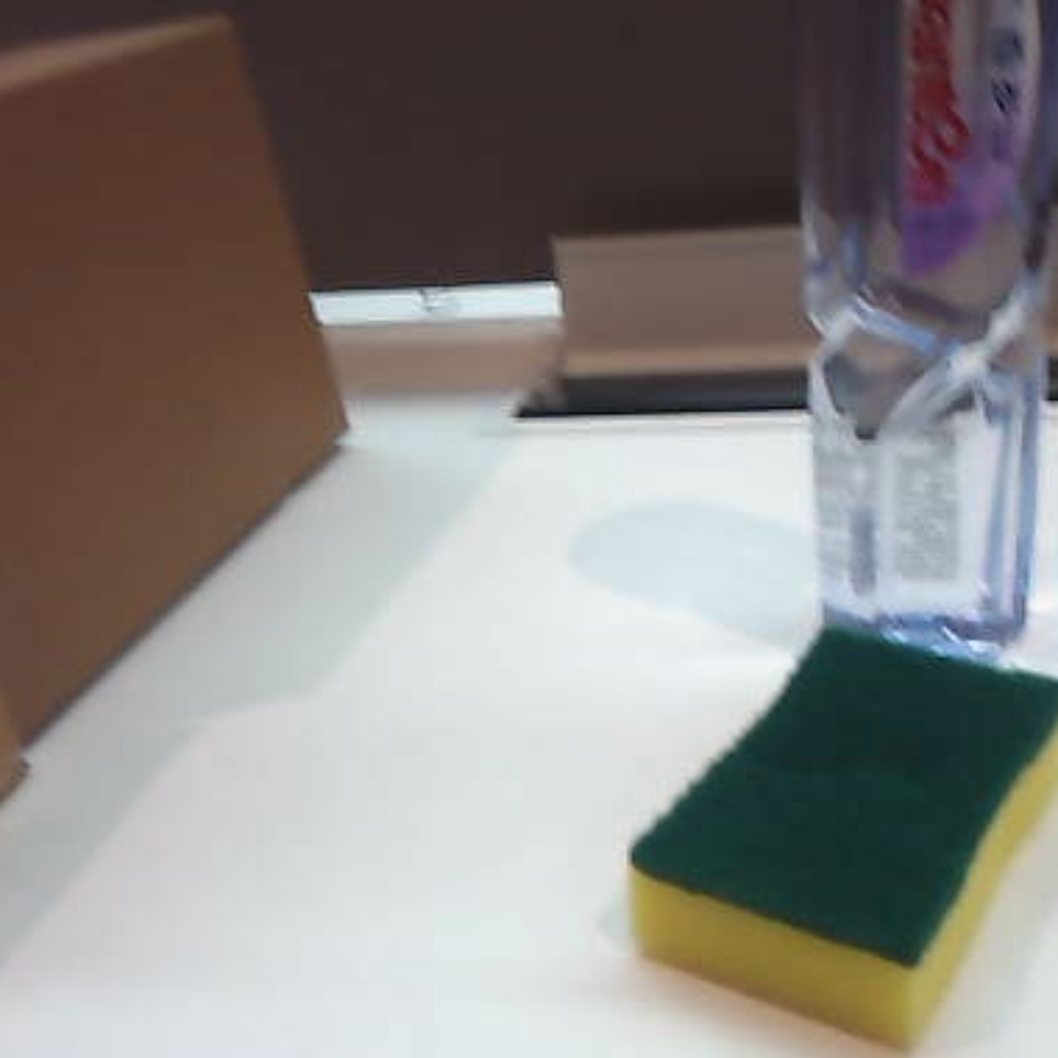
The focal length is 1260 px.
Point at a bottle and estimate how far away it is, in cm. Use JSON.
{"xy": [925, 96], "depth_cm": 27.9}
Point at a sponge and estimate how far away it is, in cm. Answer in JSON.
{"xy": [819, 875], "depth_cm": 26.8}
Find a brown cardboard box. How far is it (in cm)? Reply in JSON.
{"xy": [48, 354], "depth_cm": 38.9}
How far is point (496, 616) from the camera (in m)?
0.428
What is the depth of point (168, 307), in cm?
44.4
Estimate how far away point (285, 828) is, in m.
0.345
